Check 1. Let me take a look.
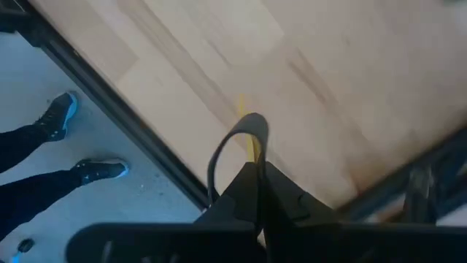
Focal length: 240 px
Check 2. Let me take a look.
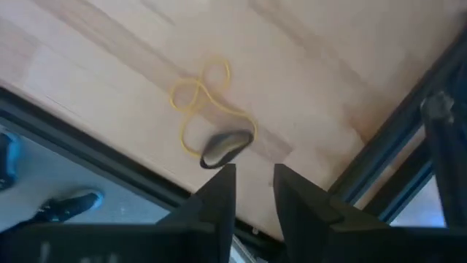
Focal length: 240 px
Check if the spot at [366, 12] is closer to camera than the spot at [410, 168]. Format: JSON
{"value": true}
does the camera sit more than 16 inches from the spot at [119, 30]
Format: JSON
{"value": false}
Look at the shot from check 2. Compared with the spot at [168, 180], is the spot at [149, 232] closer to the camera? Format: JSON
{"value": true}
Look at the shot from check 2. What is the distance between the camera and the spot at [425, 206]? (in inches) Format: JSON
{"value_in": 11.0}
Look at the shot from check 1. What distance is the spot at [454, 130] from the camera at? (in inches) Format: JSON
{"value_in": 10.6}
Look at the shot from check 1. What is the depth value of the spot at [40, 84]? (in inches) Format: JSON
{"value_in": 32.1}
